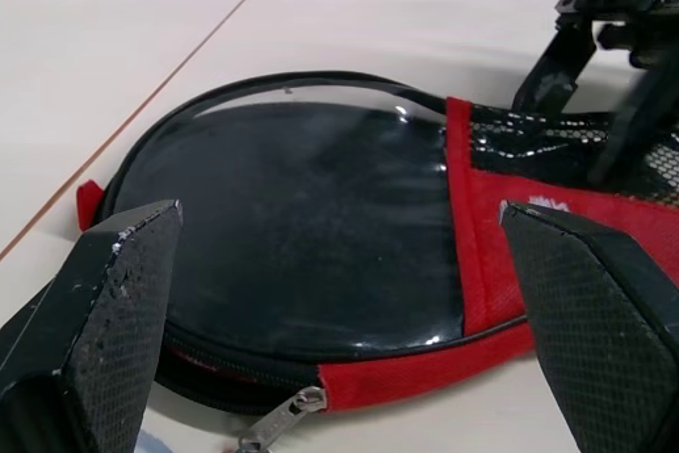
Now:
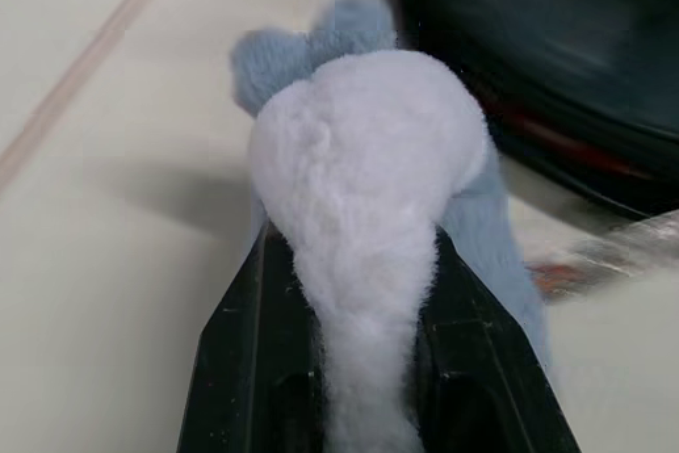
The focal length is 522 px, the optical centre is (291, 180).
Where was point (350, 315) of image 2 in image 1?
out of view
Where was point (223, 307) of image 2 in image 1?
on the gripper
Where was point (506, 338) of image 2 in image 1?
on the gripper
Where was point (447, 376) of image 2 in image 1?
on the gripper
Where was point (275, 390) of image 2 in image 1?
on the gripper
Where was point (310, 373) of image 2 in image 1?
on the gripper
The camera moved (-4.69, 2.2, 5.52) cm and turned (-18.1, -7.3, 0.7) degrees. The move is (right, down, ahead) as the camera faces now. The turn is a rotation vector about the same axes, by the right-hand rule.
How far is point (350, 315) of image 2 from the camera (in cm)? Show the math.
Same point in image 1: out of view, so can't triangulate
Depth ≈ 6.1 cm
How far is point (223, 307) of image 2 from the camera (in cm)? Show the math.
Same point in image 1: it moves with the camera, so can't triangulate
Depth ≈ 6.3 cm
